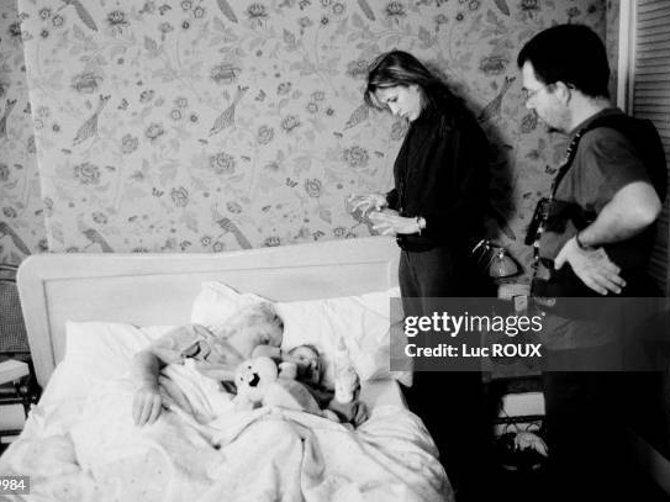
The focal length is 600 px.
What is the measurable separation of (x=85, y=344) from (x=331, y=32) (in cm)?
153

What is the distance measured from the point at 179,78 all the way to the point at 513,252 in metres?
1.54

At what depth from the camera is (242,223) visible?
2447 millimetres

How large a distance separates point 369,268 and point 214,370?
0.85 meters

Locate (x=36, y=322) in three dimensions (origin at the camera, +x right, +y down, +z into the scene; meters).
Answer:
(-1.20, 0.29, 2.37)

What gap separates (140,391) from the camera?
1.66m

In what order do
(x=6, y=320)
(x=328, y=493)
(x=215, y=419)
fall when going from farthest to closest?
1. (x=6, y=320)
2. (x=215, y=419)
3. (x=328, y=493)

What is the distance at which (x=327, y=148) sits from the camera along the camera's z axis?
94.7 inches

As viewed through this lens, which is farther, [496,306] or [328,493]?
[496,306]

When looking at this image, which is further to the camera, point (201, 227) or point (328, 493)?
point (201, 227)

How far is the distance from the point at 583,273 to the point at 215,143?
149 centimetres

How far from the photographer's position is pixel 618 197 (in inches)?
53.3

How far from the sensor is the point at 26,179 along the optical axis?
2.62 meters

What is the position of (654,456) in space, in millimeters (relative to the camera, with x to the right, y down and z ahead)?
(1203, 776, 2277)

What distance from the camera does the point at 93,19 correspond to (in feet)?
7.41

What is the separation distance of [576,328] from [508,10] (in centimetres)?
144

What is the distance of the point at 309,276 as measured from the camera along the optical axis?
8.01ft

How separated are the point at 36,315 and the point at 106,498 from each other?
1179 mm

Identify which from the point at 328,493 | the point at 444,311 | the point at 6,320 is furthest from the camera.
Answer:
the point at 6,320

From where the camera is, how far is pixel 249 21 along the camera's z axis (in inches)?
90.6

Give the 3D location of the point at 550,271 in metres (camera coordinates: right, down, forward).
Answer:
(0.56, 0.05, 1.58)

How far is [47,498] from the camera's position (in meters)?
1.45
